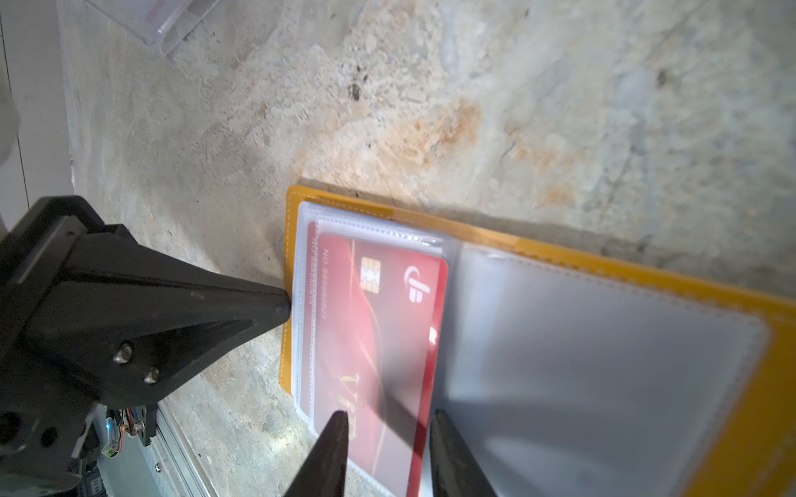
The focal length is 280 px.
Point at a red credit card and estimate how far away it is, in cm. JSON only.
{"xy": [377, 288], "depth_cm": 9.5}
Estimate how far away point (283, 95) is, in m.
0.131
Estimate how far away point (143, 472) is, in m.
0.386
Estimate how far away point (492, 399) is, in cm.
8.2
